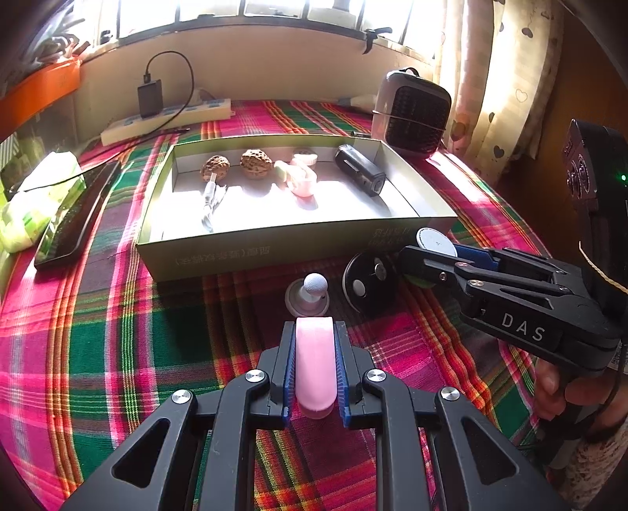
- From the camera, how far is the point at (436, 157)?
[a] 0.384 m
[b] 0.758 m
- [a]
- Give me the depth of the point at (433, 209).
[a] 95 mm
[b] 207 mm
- [b]
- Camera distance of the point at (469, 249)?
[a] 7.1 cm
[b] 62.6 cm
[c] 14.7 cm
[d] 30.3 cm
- [c]
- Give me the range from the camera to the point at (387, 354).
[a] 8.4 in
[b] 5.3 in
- [b]
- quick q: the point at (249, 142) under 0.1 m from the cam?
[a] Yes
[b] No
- [b]
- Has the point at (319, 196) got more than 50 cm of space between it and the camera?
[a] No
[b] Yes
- [a]
